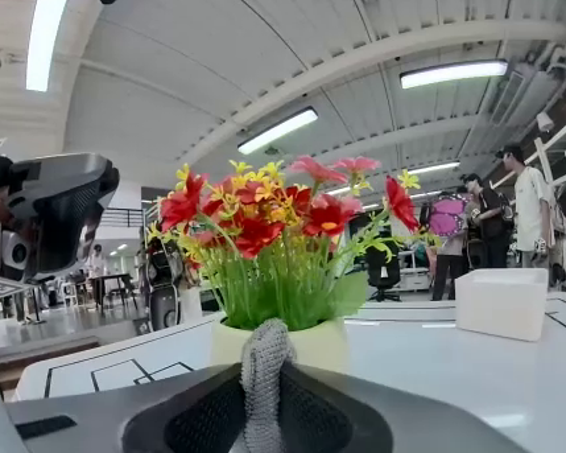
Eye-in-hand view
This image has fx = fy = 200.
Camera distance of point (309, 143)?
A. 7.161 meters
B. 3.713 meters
B
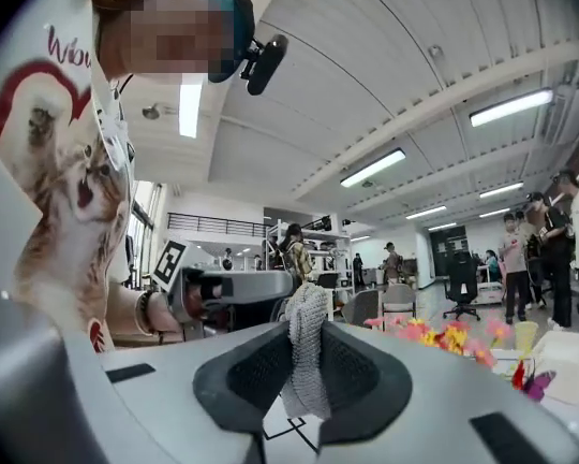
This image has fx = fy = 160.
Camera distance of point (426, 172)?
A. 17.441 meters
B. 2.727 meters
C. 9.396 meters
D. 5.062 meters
B
